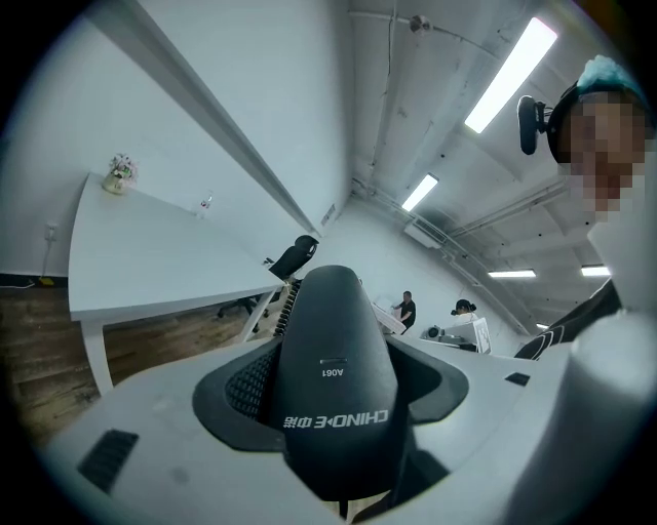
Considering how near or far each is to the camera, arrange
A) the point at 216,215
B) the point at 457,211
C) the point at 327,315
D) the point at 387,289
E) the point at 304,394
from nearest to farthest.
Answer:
the point at 304,394 → the point at 327,315 → the point at 216,215 → the point at 457,211 → the point at 387,289

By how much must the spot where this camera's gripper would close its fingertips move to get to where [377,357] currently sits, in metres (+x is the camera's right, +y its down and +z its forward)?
(0.019, 0.002, -0.032)

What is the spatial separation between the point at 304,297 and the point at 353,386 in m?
0.07

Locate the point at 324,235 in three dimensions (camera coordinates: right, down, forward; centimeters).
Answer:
(-14.2, -69.4, 404.3)

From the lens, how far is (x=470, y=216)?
2.41 meters

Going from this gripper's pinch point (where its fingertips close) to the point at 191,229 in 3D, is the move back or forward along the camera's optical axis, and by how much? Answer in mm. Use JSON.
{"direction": "forward", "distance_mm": 594}

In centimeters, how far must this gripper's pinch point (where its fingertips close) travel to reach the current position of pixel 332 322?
2.0

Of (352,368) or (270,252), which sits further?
(270,252)

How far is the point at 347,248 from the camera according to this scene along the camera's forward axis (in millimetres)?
3975

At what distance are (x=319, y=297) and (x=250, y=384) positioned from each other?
0.07 m

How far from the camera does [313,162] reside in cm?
180.3

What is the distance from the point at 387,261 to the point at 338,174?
241.1cm

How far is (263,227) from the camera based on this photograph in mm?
1974

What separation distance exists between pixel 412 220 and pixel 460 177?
1512 millimetres

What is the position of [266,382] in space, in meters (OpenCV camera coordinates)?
(-0.038, 0.072, 0.074)

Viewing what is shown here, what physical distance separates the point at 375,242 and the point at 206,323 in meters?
3.78

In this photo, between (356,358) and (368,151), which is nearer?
(356,358)

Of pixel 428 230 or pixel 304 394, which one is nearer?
pixel 304 394

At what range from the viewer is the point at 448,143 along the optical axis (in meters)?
1.54

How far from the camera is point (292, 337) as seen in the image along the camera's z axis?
0.306 ft

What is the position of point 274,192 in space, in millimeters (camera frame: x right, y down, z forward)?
(-688, -860, 1763)

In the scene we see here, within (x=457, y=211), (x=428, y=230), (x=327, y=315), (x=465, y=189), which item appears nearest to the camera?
(x=327, y=315)

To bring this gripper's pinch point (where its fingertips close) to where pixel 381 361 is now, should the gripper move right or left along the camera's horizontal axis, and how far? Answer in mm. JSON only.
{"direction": "right", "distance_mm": 21}

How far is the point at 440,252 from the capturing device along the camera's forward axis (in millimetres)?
3730

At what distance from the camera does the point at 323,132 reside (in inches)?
61.72

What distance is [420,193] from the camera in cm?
216.4

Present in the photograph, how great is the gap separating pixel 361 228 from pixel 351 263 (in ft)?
3.21
